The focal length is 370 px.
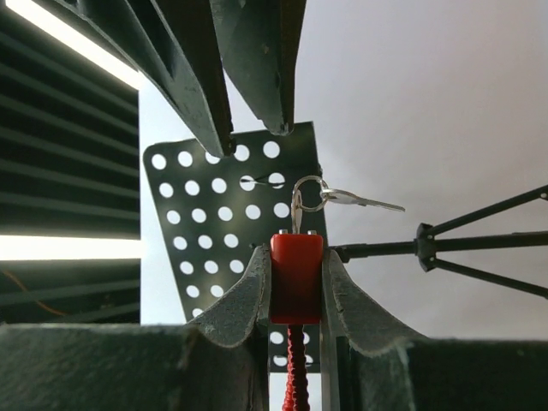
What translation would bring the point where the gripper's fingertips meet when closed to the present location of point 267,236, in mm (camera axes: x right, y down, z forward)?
(-19, 26, 390)

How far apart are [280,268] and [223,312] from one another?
0.041 meters

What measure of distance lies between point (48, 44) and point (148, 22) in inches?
96.07

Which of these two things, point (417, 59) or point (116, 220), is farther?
point (116, 220)

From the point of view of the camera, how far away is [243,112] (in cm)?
86.5

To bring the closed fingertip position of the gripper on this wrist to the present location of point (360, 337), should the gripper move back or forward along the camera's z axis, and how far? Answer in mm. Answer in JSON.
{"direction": "back", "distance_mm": 81}

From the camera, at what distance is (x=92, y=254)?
2.307 metres

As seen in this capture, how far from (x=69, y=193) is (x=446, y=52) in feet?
6.999

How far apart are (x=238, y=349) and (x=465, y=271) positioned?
51.1 cm

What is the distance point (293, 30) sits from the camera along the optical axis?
15.0cm

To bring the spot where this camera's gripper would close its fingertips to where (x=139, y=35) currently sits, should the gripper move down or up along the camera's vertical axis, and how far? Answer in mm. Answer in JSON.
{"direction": "up", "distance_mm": 84}

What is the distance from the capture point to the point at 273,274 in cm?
12.1

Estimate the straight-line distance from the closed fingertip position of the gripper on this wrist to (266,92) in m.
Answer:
0.070

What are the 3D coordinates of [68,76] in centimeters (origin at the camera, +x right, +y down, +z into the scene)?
(-117.4, -74.1, 222.5)

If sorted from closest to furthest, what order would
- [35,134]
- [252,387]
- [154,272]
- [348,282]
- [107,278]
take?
1. [252,387]
2. [348,282]
3. [154,272]
4. [35,134]
5. [107,278]

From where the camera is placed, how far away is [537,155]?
2.139ft

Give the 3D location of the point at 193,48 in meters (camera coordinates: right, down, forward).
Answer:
(-0.026, -0.052, 0.125)

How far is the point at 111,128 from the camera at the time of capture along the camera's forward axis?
251.4 cm

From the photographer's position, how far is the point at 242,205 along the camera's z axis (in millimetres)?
534

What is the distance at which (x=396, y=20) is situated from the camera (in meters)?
0.769

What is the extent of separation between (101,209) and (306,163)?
7.325ft

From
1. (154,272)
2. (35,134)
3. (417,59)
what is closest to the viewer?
(417,59)

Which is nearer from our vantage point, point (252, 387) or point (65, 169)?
point (252, 387)

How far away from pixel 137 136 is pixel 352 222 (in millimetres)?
2339

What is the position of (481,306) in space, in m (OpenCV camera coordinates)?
(0.385, 0.189, 0.652)

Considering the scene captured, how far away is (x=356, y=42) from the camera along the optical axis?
0.793 m

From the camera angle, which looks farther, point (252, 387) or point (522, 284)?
point (522, 284)
